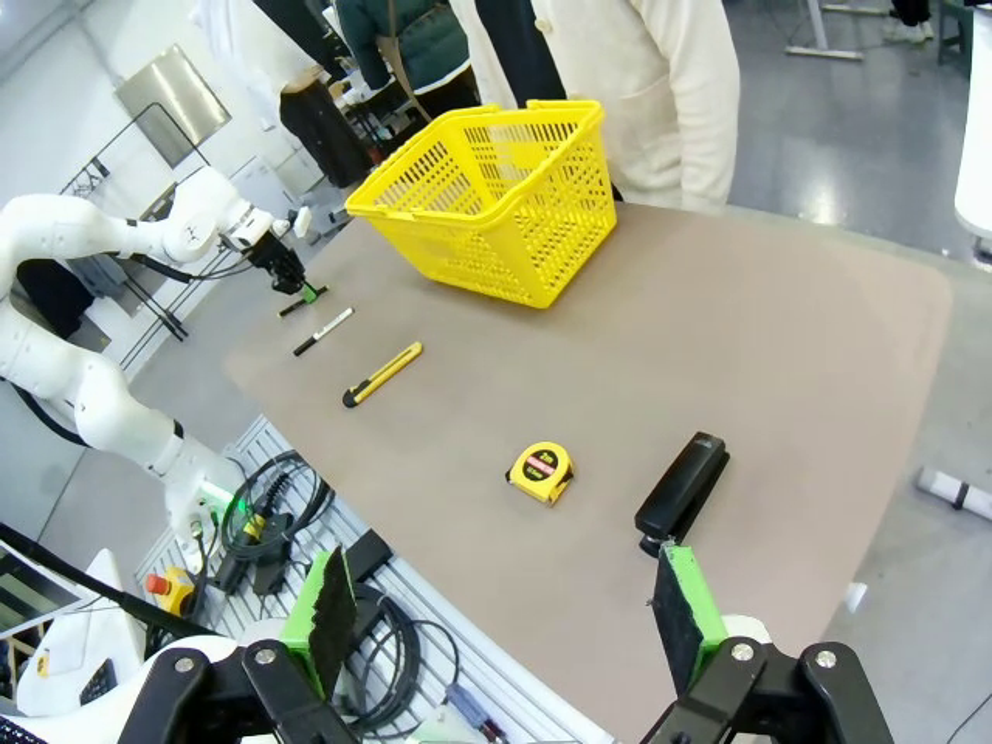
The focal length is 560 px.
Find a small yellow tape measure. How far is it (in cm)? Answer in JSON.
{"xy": [543, 471], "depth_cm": 56.6}
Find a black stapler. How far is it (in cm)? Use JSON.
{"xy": [679, 495], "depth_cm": 45.7}
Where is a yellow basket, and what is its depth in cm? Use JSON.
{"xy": [507, 239], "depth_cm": 63.1}
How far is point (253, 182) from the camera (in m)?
3.989
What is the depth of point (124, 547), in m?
2.653
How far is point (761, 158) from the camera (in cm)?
216.9
